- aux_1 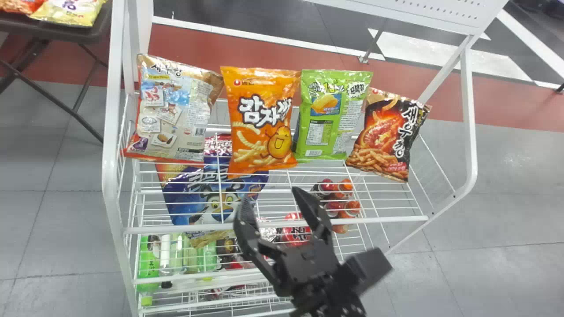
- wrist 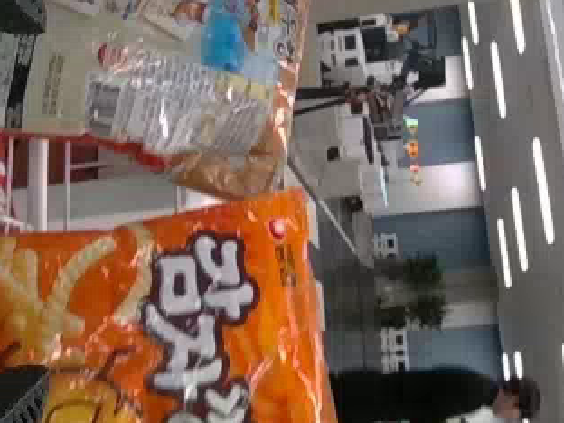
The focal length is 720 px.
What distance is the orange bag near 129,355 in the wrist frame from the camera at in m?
about 0.36 m

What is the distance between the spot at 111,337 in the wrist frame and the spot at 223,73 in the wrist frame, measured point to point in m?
about 0.16 m

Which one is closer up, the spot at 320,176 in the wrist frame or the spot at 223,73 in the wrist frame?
the spot at 223,73 in the wrist frame

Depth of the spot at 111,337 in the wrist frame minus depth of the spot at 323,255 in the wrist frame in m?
about -6.97 m

